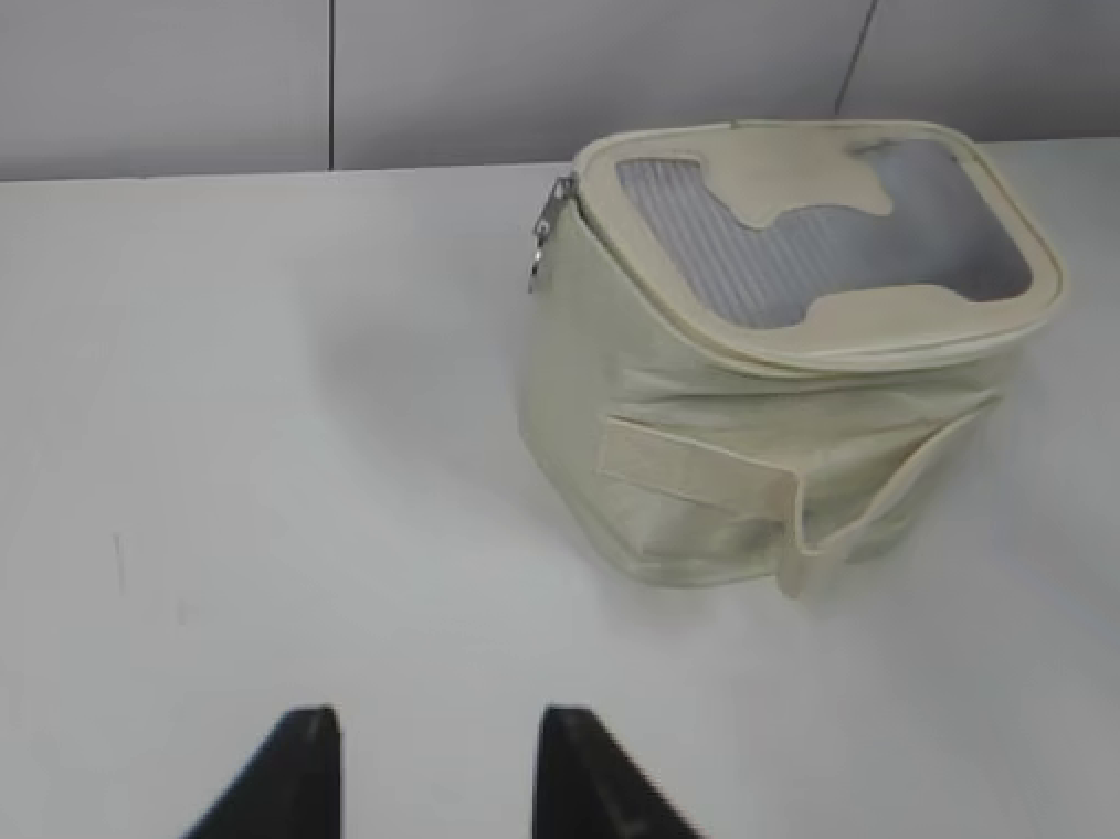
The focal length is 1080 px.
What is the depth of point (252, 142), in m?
0.721
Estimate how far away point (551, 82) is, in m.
0.747
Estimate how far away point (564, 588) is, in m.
0.466
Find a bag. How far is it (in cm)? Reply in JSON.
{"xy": [769, 369], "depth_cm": 38.3}
